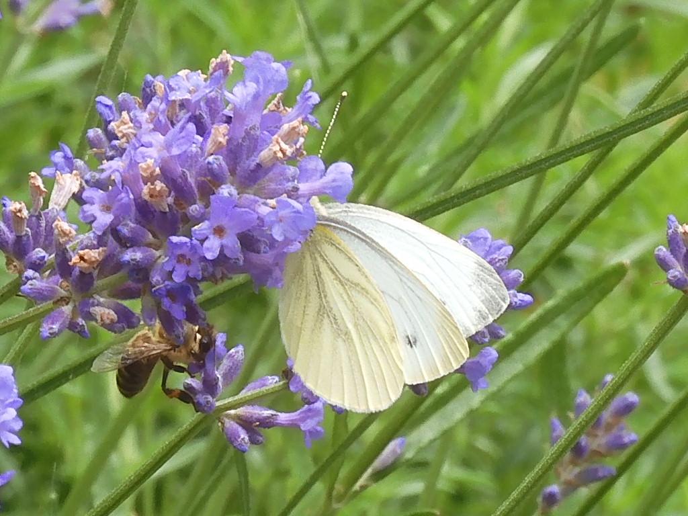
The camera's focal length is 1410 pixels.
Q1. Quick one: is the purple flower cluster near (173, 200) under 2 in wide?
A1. yes

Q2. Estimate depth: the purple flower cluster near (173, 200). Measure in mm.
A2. 149 mm

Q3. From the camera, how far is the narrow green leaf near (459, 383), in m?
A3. 0.194 m

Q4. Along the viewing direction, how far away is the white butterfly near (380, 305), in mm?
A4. 165 mm

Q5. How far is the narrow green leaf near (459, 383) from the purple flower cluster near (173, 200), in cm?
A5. 6.1 cm

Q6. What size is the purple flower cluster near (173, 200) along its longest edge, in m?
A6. 0.037 m

